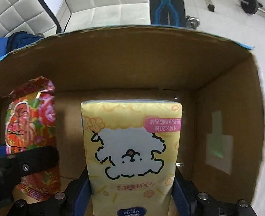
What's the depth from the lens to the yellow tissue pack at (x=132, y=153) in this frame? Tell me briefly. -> 8.5 cm, roughly.
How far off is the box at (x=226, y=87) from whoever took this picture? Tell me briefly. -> Roughly 9.5 cm from the viewpoint.
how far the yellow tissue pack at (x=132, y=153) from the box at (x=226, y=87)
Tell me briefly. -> It comes to 8.6 cm.
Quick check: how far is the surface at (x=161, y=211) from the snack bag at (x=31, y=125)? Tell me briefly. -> ~12.3 cm
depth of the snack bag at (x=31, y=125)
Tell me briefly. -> That's 9.5 cm.
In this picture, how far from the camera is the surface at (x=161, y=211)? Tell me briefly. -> That's 8.8 cm.
